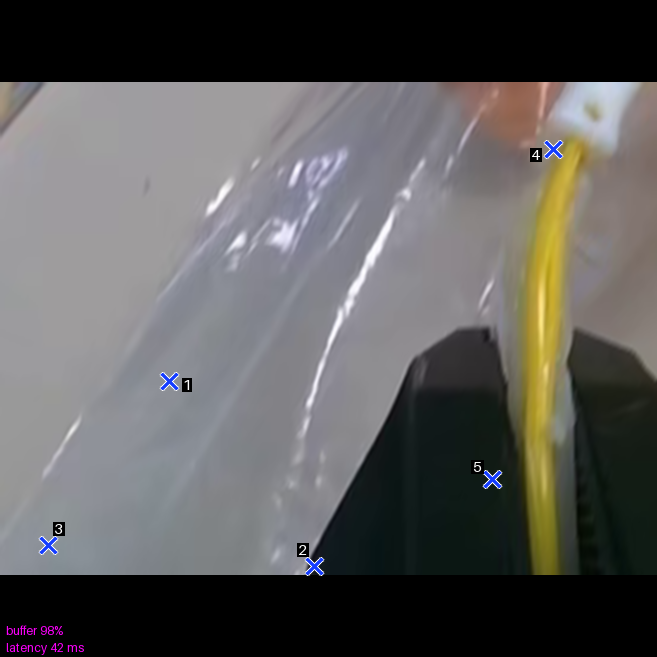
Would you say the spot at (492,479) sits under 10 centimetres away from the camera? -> Yes.
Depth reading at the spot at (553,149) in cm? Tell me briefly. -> 8.6 centimetres or so.
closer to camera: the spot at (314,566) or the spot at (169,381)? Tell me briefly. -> The spot at (314,566), it seems.
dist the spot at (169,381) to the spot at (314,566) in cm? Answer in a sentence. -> I get 14.9 centimetres.
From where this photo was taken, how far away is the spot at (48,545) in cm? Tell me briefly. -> Somewhere near 20.7 centimetres.
